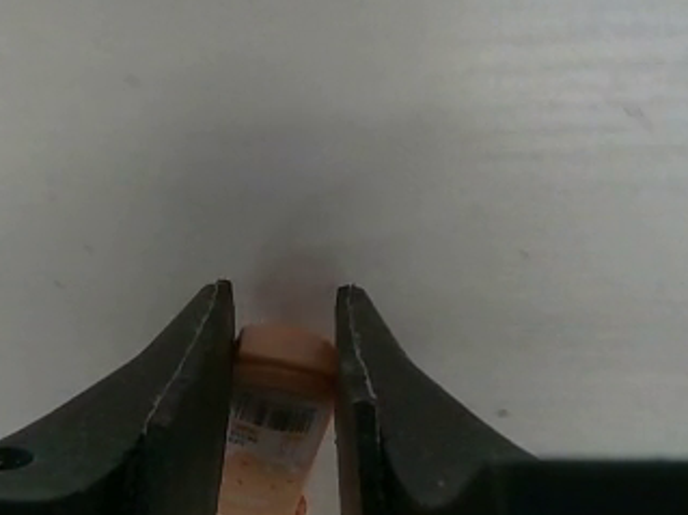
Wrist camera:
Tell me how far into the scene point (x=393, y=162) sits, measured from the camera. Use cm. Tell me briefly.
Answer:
Seen from the camera, point (x=393, y=162) lies at a depth of 14.5 centimeters.
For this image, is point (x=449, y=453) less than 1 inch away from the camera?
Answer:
No
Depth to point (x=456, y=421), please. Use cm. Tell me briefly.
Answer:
Point (x=456, y=421) lies at roughly 9.0 centimeters from the camera.
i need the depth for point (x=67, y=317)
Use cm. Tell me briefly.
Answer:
Measured from the camera, point (x=67, y=317) is 16.2 centimeters away.
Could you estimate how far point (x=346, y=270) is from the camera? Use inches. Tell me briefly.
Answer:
Point (x=346, y=270) is at a depth of 6.1 inches.
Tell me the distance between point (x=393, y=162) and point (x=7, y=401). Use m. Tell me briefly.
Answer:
The Euclidean distance from point (x=393, y=162) to point (x=7, y=401) measures 0.094 meters.
